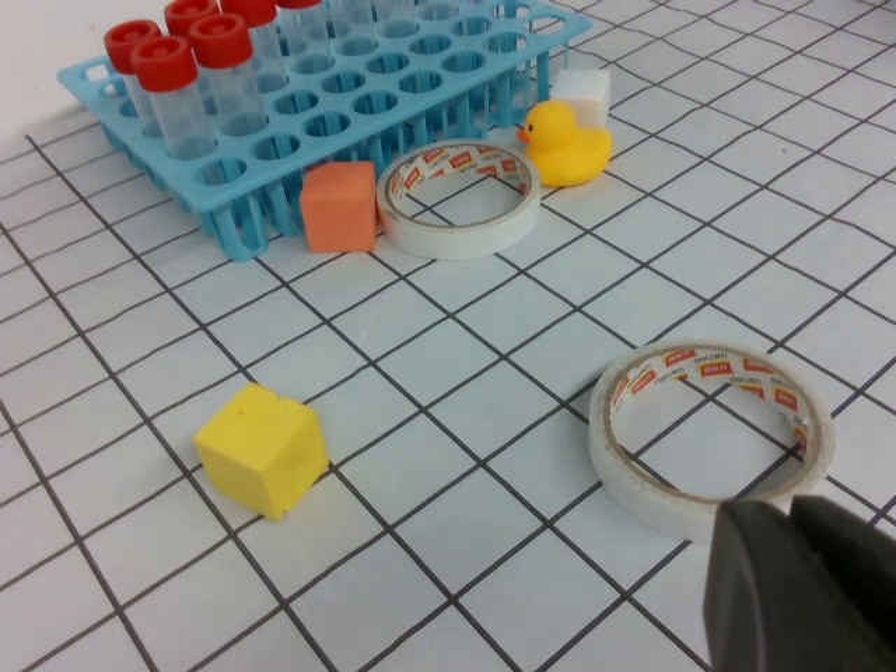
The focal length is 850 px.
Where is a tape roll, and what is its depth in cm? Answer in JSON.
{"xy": [465, 241], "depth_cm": 44.4}
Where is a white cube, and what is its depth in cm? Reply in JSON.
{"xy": [580, 87], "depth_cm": 51.4}
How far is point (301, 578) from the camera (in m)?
0.32
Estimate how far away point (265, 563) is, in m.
0.32
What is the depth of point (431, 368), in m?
0.39
